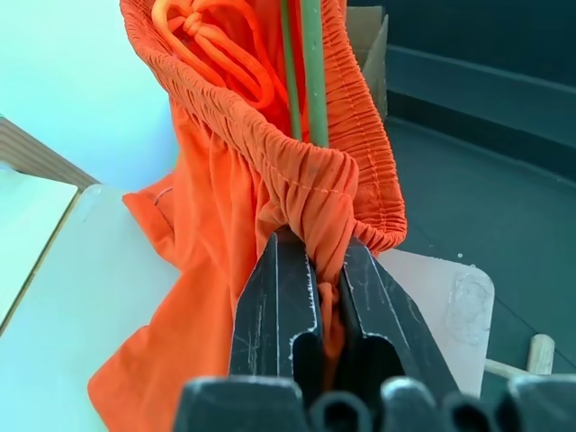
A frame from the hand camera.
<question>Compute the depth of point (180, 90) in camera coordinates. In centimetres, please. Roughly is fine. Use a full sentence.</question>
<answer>Looking through the camera, point (180, 90) is about 11 centimetres away.</answer>
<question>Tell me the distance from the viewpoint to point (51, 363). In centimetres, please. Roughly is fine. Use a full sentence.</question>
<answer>The camera sees point (51, 363) at a depth of 32 centimetres.</answer>
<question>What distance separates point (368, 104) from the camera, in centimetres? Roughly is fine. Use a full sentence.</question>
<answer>Point (368, 104) lies at roughly 13 centimetres from the camera.</answer>
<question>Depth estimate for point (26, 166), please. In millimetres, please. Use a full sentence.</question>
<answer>Looking through the camera, point (26, 166) is about 470 millimetres away.</answer>
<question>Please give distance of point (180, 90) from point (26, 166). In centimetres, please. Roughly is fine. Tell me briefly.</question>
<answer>Straight-line distance, point (180, 90) to point (26, 166): 48 centimetres.</answer>
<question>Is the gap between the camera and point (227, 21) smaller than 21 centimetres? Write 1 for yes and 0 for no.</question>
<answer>1</answer>
